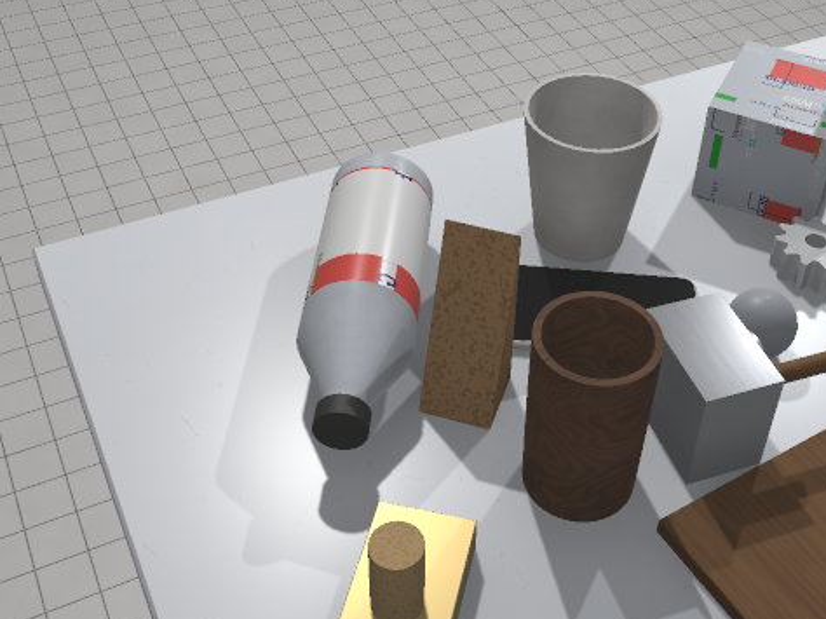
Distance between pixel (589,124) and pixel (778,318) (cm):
18.6 centimetres
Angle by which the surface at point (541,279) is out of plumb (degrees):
90 degrees
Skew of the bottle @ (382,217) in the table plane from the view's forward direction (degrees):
5 degrees
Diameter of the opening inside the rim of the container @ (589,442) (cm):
5.6 centimetres
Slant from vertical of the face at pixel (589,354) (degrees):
1 degree
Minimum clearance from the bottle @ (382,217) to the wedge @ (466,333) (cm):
0.8 centimetres
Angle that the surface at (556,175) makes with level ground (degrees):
82 degrees
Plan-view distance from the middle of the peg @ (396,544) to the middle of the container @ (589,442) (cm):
13.2 centimetres
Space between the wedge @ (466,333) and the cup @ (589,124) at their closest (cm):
10.0 centimetres
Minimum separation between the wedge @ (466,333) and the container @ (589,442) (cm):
2.6 centimetres
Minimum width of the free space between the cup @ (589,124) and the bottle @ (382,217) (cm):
6.3 centimetres
